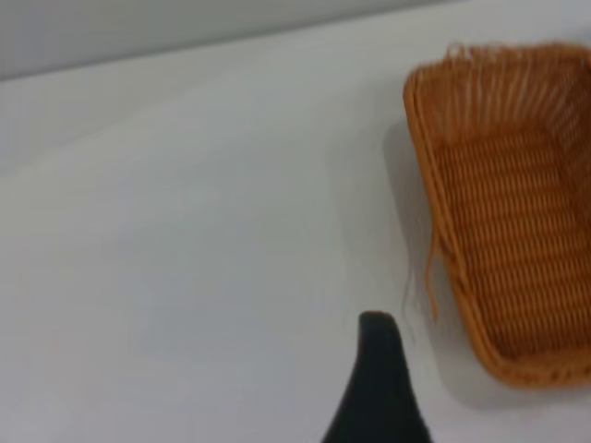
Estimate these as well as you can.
- Tell me how far into the scene the spot at pixel <430, 304> sits, measured from the camera. [cm] Answer in a sentence.
- The estimated depth of the spot at pixel <430, 304> from the camera is 54.1 centimetres.
- Tell me how far into the scene the brown basket at pixel <512, 212> sits, measured from the camera. [cm] Answer in a sentence.
- The estimated depth of the brown basket at pixel <512, 212> from the camera is 57.2 centimetres.
- Tell me how far into the scene the spot at pixel <95, 219> sits, measured from the camera. [cm] Answer in a sentence.
- The estimated depth of the spot at pixel <95, 219> from the camera is 59.5 centimetres.
- Tell me how far into the scene the spot at pixel <198, 236> sits, measured from the camera. [cm] Answer in a sentence.
- The estimated depth of the spot at pixel <198, 236> from the camera is 58.3 centimetres.
- Tell me how far into the scene the spot at pixel <231, 268> sits, measured from the camera. [cm] Answer in a sentence.
- The estimated depth of the spot at pixel <231, 268> from the camera is 56.5 centimetres.
- Tell me how far into the scene the spot at pixel <359, 89> sits, measured from the camera. [cm] Answer in a sentence.
- The estimated depth of the spot at pixel <359, 89> from the camera is 66.2 centimetres.
- Is the spot at pixel <90, 341> at a shallower depth than the spot at pixel <57, 45>? (Y/N)
- Y
- What's the 3D distance the spot at pixel <231, 268> to the brown basket at pixel <512, 212> in cm? Answer in a sentence.
- The direct distance between the spot at pixel <231, 268> and the brown basket at pixel <512, 212> works out to 28.8 centimetres.
